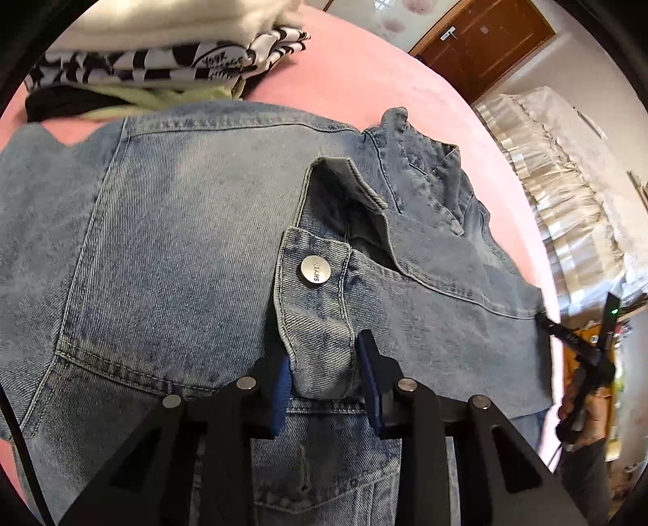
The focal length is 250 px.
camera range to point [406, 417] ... 6.5 cm
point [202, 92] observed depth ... 14.1 cm
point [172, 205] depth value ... 11.2 cm
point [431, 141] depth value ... 26.4 cm
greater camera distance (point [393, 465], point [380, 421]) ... point [393, 465]
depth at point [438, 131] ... 36.3 cm
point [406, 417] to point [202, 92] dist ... 23.8 cm
